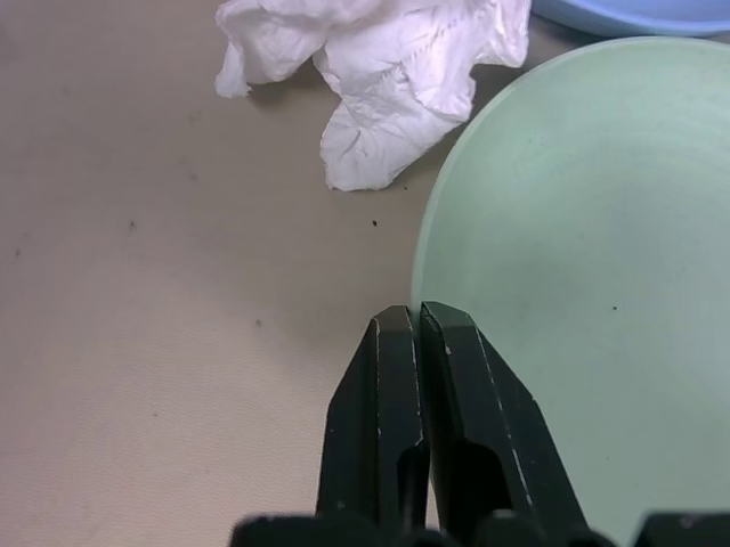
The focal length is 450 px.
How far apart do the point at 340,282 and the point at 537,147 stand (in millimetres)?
70

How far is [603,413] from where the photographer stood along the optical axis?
0.385ft

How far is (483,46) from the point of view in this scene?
4.60 inches

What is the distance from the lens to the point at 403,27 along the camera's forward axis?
11.3 cm

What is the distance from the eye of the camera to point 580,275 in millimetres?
124

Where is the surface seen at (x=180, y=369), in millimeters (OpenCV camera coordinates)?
(-54, 29, 135)

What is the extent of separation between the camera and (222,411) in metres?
0.135

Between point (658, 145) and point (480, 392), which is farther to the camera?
point (658, 145)

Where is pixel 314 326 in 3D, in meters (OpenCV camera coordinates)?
(-0.014, 0.017, 0.142)

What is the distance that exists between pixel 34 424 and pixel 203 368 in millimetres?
49

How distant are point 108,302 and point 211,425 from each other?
0.049m

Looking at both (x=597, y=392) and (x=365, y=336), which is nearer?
(x=365, y=336)

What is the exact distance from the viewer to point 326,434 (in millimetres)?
64

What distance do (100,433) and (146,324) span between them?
0.111 ft

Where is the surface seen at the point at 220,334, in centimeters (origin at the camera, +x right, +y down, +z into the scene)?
(-4.3, 1.9, 13.8)

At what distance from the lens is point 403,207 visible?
15.1cm

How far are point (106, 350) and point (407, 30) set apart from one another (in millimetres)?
125

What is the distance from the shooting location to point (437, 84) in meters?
0.117

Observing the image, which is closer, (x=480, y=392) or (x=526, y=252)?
(x=480, y=392)

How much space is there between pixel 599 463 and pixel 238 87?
14.5cm

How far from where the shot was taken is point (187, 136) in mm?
147
